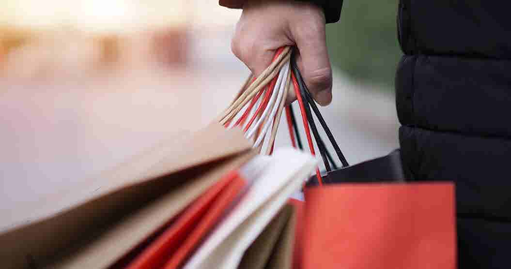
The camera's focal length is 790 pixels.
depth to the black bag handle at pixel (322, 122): 67 cm
